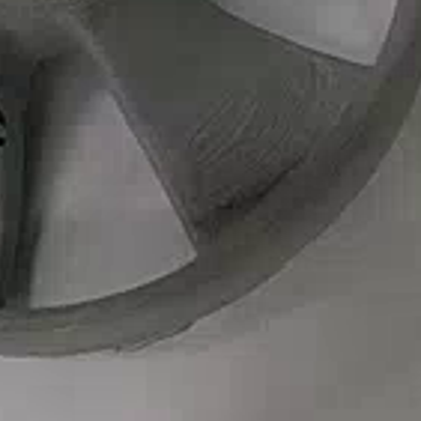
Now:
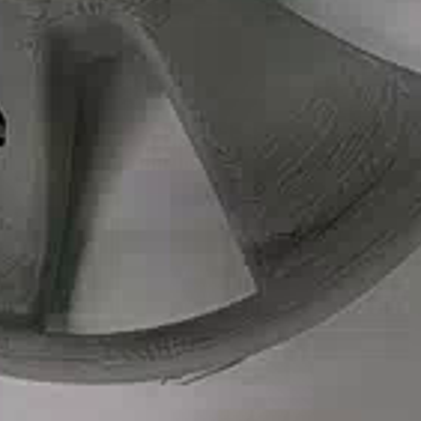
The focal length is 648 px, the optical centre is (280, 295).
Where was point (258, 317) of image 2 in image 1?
[196, 280]
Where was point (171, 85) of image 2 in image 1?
[111, 78]
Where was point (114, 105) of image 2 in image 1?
[61, 102]
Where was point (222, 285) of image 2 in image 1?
[168, 261]
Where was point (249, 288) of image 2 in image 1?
[190, 255]
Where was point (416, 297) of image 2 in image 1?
[346, 261]
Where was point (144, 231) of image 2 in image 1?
[94, 216]
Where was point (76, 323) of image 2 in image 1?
[34, 306]
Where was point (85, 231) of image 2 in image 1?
[38, 219]
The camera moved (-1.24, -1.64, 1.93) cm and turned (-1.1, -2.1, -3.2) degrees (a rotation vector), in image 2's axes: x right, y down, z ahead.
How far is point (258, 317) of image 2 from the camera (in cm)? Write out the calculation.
In image 1: (196, 280)
Lens distortion: small
With the camera's turn undone = (196, 280) rotated by (1.1, 2.1, 3.2) degrees = (221, 264)
Disparity in y = 264 - 317 = -53 px
Pixels from centre = 264 - 295 = -31 px
Depth = (focal length × move down - pixels from centre × move ahead) / disparity = (648 × (-1.64) - (-31) × 1.93) / (-53) = (-1062.72 - (-59.83)) / (-53) = -1002.89 / (-53) = 18.9 cm
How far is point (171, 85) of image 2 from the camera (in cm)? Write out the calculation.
In image 1: (111, 78)
Lens distortion: small
With the camera's turn undone = (111, 78) rotated by (1.1, 2.1, 3.2) degrees = (148, 58)
Disparity in y = 58 - 85 = -27 px
Pixels from centre = 58 - 295 = -237 px
Depth = (focal length × move down - pixels from centre × move ahead) / disparity = (648 × (-1.64) - (-237) × 1.93) / (-27) = (-1062.72 - (-457.41)) / (-27) = -605.31 / (-27) = 22.4 cm
